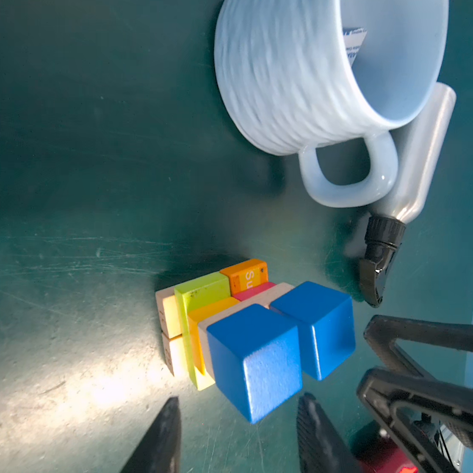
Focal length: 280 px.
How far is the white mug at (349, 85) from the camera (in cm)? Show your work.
Physical size ≈ 11.5 cm
Edges: (219, 85), (433, 85)
Size in the image = 433 - 219 = 214 px
Depth = focal length · physical size / size in the image = 280 · 11.5 / 214 = 15.0 cm
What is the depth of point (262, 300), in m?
0.158
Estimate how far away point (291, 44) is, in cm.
12.4
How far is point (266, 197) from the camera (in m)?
0.210
